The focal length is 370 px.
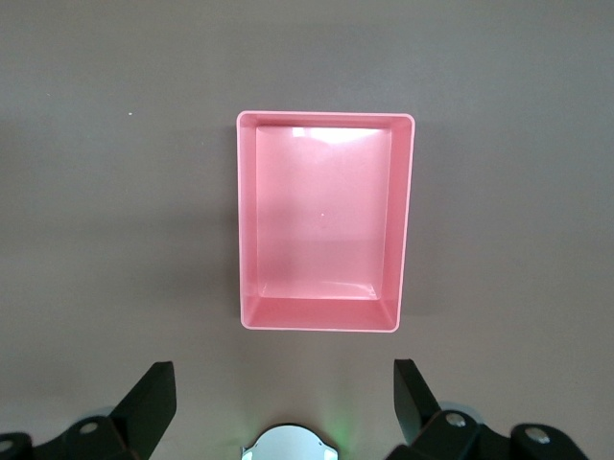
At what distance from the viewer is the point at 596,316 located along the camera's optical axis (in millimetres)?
656

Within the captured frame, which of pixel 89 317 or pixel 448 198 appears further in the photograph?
pixel 89 317

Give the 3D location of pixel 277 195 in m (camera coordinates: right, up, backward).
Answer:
(-0.053, 0.061, -0.623)

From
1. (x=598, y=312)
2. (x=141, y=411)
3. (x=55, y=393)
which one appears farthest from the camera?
(x=55, y=393)

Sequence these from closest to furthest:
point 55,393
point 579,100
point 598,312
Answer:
point 579,100
point 598,312
point 55,393

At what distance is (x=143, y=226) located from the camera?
2.101ft

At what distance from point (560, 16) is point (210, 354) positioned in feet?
2.616

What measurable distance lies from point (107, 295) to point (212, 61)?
1.478 feet

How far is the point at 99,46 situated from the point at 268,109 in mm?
279

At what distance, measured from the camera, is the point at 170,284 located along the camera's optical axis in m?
0.665

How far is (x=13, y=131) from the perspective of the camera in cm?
60.8

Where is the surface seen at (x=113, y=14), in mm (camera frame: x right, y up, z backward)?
(-299, 332, -562)

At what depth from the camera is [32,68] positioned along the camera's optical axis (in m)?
0.584

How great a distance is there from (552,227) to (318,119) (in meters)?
0.433

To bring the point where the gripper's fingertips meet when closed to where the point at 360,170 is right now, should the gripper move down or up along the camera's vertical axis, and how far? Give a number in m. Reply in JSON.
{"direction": "up", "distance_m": 0.160}

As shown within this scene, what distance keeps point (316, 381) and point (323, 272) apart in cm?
22.0

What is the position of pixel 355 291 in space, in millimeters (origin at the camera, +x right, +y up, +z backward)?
(82, -107, -661)

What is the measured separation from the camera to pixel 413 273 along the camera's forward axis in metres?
0.646

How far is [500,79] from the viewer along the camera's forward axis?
0.568m

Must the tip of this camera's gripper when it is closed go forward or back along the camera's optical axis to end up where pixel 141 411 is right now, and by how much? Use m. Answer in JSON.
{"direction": "back", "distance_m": 0.044}

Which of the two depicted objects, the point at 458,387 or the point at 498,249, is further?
the point at 458,387

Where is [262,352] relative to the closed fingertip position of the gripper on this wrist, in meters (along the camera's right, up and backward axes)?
(-0.077, -0.166, -0.528)

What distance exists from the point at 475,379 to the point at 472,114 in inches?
18.93

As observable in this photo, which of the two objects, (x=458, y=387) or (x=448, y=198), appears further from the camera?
(x=458, y=387)

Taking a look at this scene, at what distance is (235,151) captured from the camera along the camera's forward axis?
606 millimetres

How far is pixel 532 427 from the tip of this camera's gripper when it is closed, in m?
0.097

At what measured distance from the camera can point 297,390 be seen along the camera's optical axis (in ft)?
2.326
